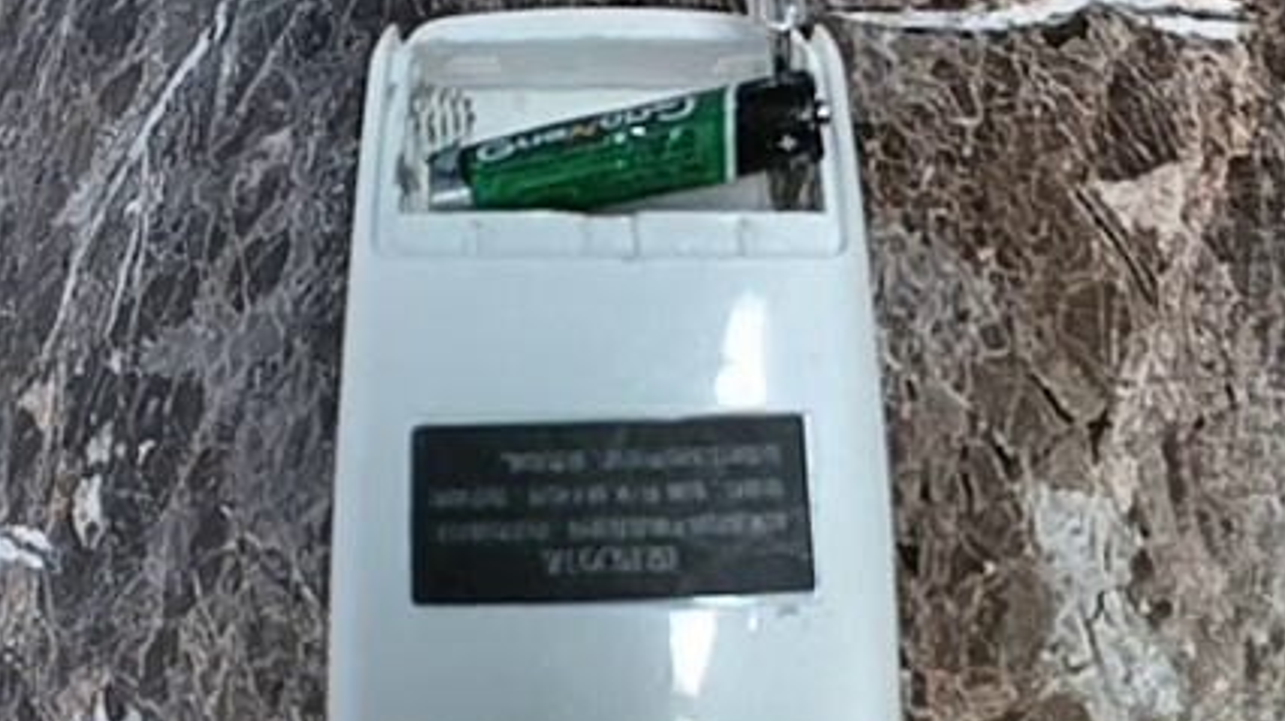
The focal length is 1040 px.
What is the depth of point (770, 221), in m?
0.10
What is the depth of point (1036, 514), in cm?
14.1
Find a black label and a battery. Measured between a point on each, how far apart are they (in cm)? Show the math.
Black label: pixel (644, 508), depth ≈ 9.3 cm
Battery: pixel (698, 140), depth ≈ 10.7 cm
Gap in the image plane ≈ 3.6 cm
Depth gap = 10.7 − 9.3 = 1.4 cm
Straight-line distance = √(gap in the image plane² + depth gap²) = √(3.6² + 1.4²) = 3.9 cm
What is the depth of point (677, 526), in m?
0.09
